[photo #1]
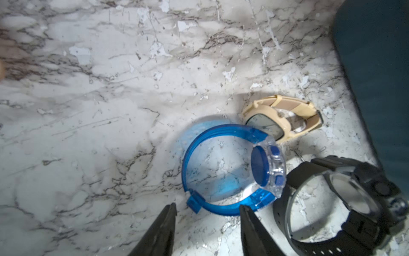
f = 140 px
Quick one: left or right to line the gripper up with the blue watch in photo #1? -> right
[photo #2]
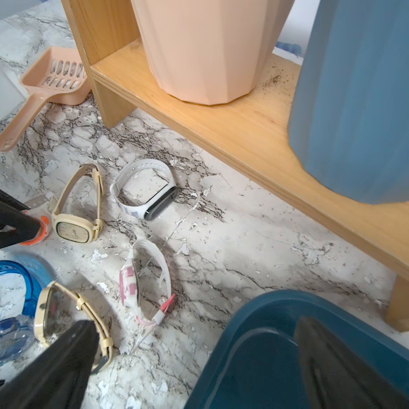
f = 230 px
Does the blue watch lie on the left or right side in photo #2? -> left
